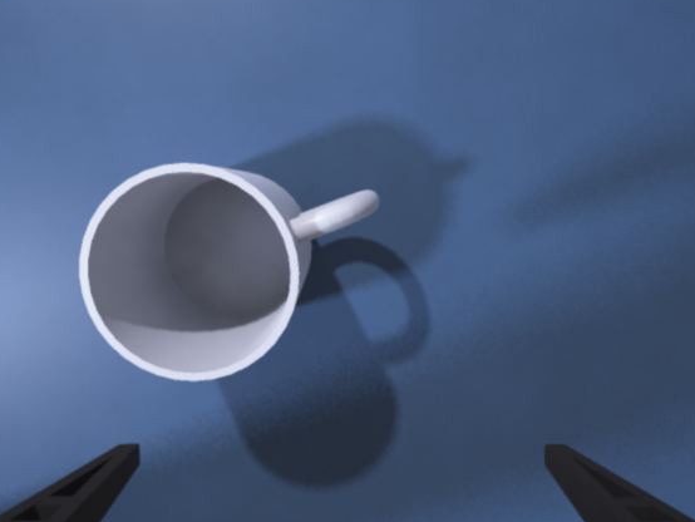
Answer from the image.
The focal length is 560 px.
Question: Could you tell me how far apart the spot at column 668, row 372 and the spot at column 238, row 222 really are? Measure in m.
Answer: 0.245

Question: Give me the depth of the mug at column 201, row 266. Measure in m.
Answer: 0.294

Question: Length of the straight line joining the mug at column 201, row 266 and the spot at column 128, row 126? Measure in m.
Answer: 0.082

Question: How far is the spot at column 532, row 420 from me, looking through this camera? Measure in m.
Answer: 0.312

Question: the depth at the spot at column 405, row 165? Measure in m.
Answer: 0.293

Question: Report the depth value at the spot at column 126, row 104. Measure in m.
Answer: 0.287

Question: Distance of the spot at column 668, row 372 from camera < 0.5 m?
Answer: yes

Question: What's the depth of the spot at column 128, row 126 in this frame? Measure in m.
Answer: 0.288

